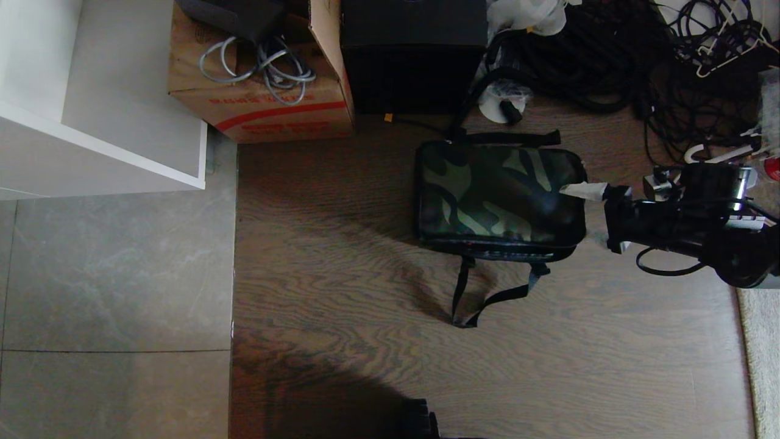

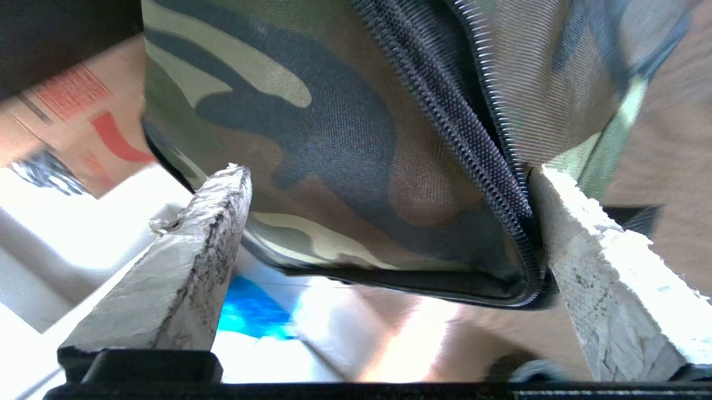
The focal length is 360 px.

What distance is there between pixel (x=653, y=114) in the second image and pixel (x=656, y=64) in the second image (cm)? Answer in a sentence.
The distance is about 3.3 centimeters.

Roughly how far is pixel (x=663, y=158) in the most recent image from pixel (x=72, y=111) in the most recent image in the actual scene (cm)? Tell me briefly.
Looks like 58.8 centimeters.

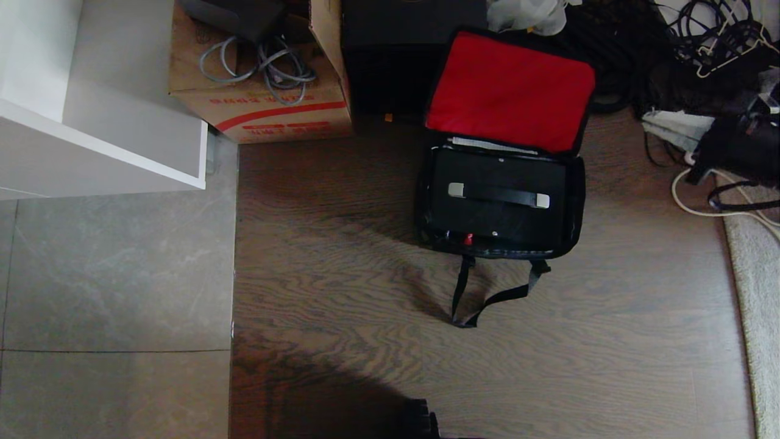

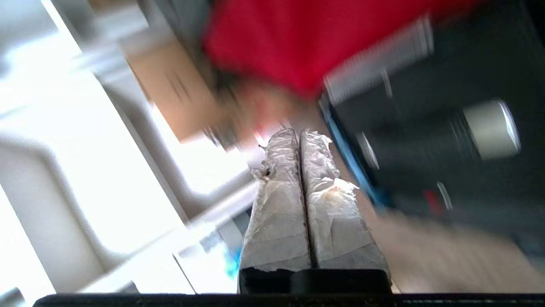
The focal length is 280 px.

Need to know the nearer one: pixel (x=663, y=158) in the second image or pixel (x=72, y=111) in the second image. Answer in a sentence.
Pixel (x=663, y=158) in the second image is in front.

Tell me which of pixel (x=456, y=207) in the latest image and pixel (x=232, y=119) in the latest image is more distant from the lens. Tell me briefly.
Farther: pixel (x=232, y=119) in the latest image

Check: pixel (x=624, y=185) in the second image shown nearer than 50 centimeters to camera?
yes

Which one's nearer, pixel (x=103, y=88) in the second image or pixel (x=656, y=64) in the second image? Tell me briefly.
Should be pixel (x=656, y=64) in the second image.

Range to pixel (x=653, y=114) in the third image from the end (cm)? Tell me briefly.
Estimated at 21.7 centimeters.

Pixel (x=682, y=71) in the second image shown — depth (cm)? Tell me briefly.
19.6 centimeters from the camera.

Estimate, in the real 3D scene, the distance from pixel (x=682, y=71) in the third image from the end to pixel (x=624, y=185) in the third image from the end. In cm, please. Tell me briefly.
8.6 centimeters

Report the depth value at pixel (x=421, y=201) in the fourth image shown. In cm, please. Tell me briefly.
Depth: 35.2 centimeters.

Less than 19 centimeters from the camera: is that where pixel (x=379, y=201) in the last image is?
no

